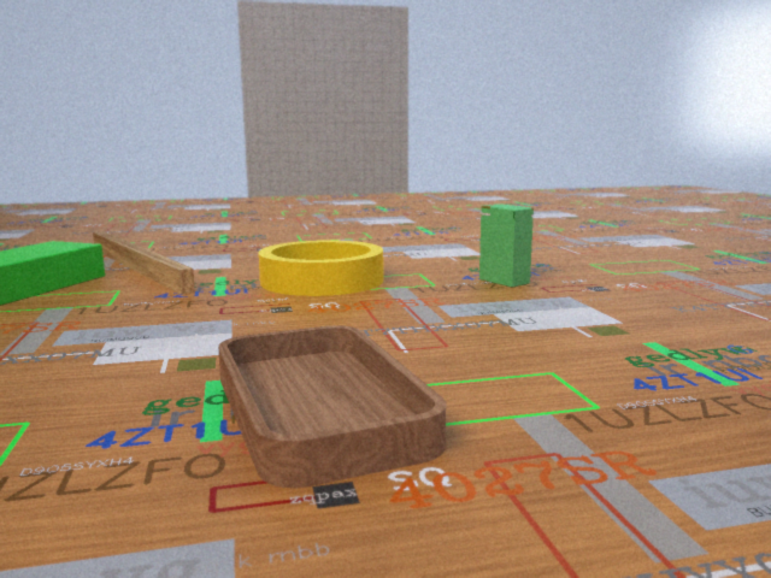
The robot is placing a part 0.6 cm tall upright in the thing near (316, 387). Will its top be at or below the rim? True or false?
True.
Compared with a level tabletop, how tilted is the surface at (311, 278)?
90°.
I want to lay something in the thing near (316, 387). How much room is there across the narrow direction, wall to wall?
6.1 cm.
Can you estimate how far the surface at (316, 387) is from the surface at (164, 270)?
24.8 cm.
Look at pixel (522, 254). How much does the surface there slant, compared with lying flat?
90°.
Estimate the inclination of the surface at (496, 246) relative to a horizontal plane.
90°.
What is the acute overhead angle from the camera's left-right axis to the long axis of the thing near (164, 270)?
52°.
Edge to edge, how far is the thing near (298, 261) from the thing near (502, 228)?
7.4 cm.
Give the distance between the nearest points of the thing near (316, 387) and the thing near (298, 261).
12.8 cm.
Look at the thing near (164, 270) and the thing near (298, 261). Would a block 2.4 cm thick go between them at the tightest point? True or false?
True.
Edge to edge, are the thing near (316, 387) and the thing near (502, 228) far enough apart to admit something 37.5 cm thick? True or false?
False.
